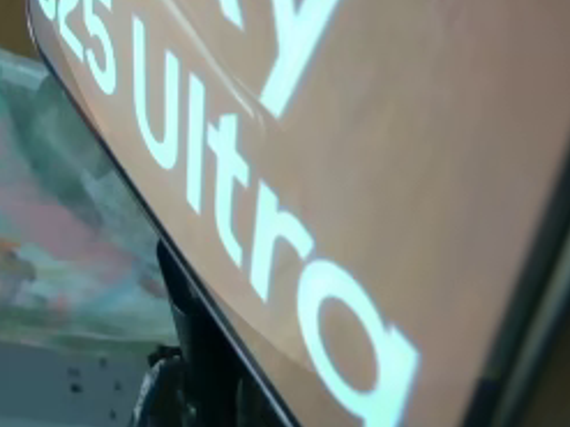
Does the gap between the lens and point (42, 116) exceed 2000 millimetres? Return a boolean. False
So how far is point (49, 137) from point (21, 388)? 679 millimetres.
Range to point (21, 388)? 403 millimetres.
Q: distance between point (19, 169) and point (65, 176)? 69 millimetres.
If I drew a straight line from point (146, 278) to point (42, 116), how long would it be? 374 millimetres.
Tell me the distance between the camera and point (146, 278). 1268 millimetres.
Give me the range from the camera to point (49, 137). 1024 millimetres.
